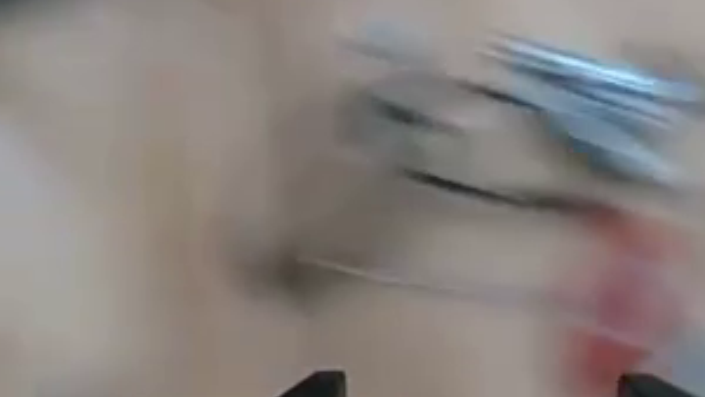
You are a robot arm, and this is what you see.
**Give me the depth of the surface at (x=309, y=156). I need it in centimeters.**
~35.5 centimeters

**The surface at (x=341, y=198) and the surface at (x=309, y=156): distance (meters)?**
~0.032 meters

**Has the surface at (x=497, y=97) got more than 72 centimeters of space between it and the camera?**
no

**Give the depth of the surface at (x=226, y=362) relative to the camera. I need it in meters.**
~0.303 meters

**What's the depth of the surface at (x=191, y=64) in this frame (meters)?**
~0.423 meters

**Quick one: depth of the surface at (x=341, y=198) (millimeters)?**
~334 millimeters

